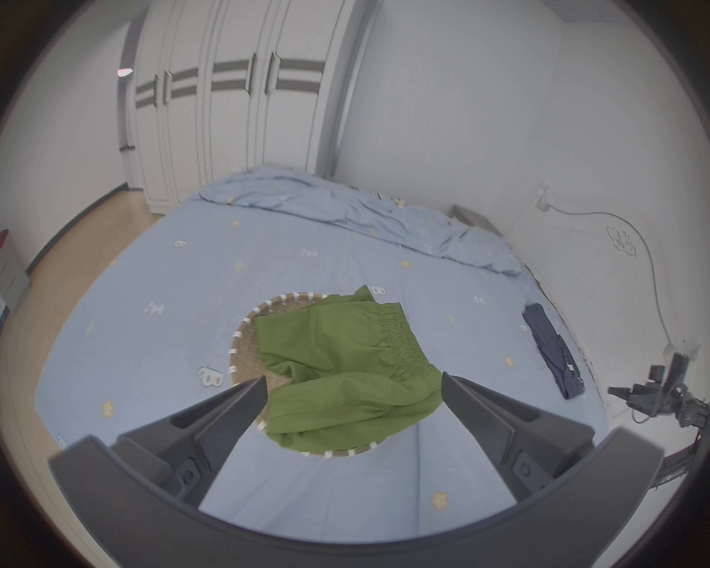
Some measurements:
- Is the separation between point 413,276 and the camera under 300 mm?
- No
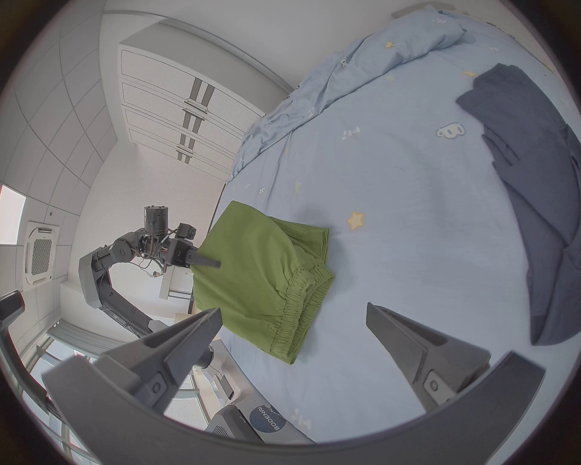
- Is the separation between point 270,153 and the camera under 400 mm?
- No
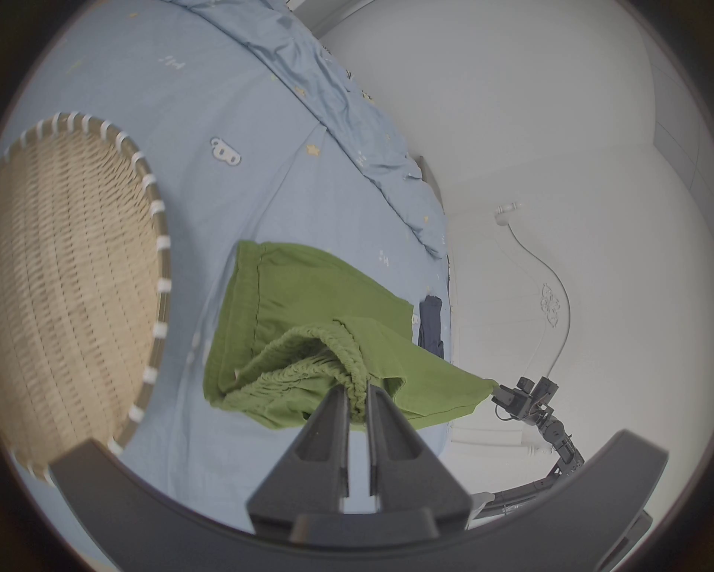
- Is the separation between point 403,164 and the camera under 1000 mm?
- Yes
